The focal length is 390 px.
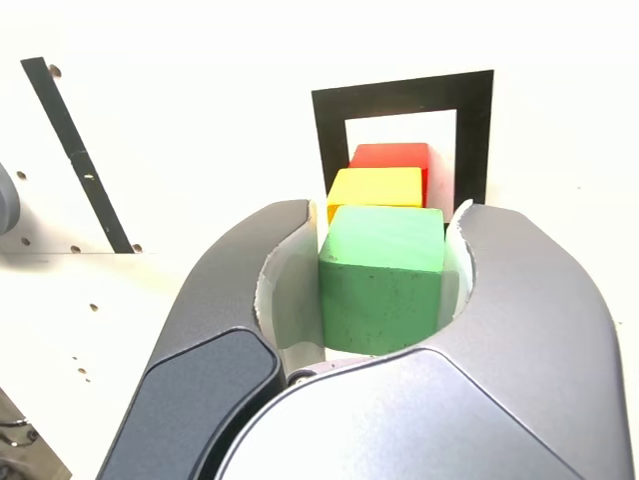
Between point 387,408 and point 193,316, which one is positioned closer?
point 387,408

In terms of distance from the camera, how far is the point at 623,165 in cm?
20.8

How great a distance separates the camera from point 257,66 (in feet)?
0.730

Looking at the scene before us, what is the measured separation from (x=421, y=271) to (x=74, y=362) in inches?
18.18

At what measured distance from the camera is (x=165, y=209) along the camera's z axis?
0.955ft

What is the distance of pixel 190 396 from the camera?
6.4cm

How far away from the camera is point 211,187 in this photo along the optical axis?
0.272 meters

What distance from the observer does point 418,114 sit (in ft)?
0.712

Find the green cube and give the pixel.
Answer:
(382, 274)

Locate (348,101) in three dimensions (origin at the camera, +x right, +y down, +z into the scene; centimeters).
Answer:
(1.9, -7.9, 22.2)

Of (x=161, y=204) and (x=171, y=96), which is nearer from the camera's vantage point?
(x=171, y=96)

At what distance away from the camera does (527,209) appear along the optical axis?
232mm

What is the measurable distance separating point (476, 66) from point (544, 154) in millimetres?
62

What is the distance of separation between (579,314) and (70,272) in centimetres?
39.4

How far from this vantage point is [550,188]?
0.222 m

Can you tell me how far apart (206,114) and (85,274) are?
20.6cm

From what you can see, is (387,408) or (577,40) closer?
(387,408)

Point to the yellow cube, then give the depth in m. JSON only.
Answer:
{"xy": [374, 187], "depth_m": 0.172}

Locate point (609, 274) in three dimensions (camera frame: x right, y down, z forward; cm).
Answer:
(18.3, 2.1, 24.1)
